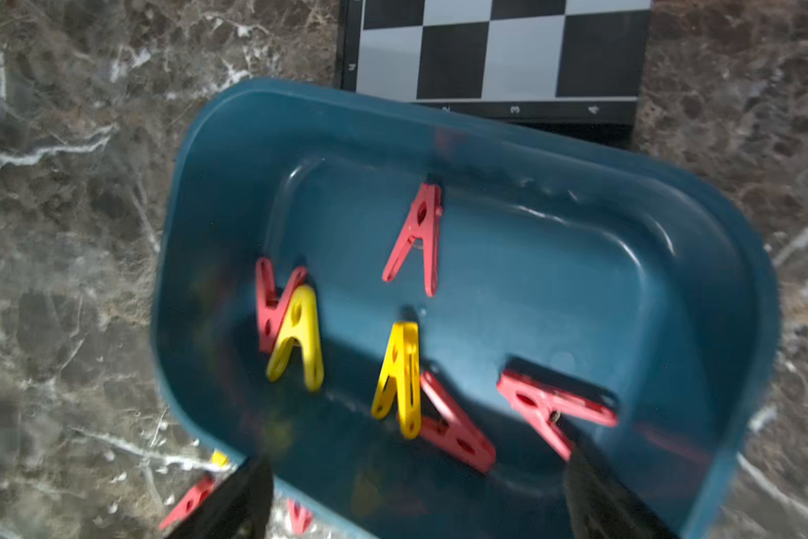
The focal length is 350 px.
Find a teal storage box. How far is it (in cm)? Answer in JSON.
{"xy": [191, 207], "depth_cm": 17.8}
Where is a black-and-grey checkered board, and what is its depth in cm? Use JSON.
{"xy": [503, 30], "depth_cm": 15.7}
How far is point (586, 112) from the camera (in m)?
0.148
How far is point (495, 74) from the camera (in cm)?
15.9
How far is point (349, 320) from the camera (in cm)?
21.6
